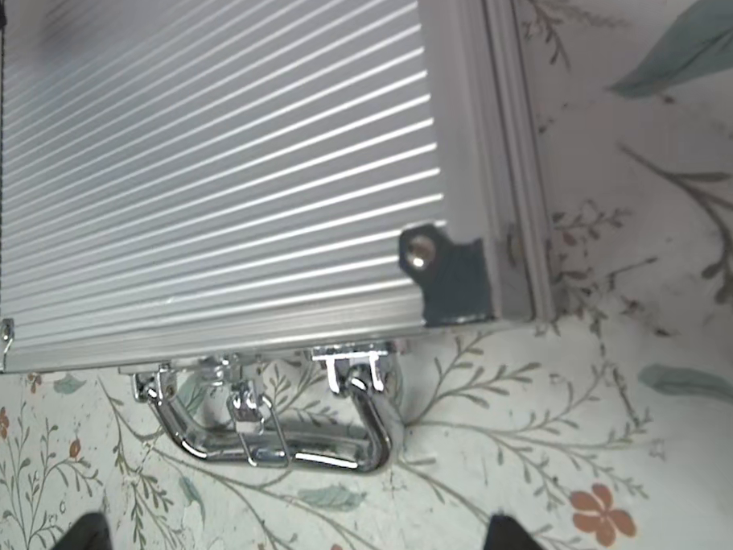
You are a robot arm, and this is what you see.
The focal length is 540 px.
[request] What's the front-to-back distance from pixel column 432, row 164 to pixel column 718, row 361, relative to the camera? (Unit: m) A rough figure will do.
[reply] 0.03 meters
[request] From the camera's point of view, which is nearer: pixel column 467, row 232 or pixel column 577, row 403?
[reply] pixel column 467, row 232
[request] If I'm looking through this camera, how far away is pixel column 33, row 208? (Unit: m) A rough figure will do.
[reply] 0.19 meters
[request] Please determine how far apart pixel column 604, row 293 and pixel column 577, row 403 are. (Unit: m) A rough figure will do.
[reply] 0.03 meters
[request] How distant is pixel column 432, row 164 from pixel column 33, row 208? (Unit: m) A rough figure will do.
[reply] 0.16 meters
